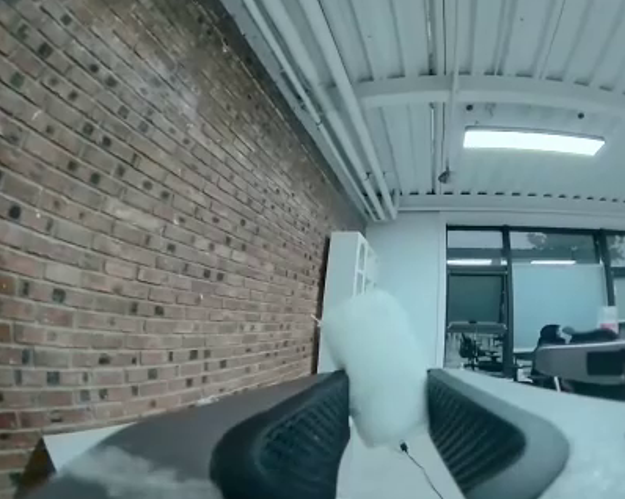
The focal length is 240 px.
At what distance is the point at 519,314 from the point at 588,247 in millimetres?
1551

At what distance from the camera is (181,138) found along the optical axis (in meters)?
0.891

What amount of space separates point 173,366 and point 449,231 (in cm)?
323.6

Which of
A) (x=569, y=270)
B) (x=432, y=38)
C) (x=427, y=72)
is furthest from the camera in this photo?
(x=569, y=270)

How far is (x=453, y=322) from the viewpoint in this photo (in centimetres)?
259.4

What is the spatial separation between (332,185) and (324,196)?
0.221 m

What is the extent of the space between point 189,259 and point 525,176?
312.5 centimetres

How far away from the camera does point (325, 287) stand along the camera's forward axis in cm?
192.8

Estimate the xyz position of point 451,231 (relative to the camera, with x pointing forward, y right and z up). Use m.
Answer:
(2.871, 1.892, 0.255)

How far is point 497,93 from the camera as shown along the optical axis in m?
1.057

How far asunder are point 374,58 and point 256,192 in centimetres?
123.1

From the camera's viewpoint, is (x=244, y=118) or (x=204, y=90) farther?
(x=244, y=118)

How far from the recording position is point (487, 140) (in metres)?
1.283

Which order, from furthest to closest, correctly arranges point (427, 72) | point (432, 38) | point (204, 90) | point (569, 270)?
point (569, 270), point (427, 72), point (432, 38), point (204, 90)

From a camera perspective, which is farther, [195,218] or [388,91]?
[388,91]

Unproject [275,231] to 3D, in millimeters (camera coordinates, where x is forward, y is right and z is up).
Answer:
(1480, -226, 109)

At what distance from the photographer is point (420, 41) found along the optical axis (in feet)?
3.710

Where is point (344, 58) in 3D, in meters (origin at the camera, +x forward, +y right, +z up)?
(1.422, 0.157, 1.363)

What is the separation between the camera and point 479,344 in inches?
93.58

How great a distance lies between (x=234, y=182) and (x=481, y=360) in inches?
126.72

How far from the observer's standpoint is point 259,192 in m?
1.346

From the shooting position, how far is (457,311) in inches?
102.59

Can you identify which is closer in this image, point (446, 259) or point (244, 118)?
point (244, 118)
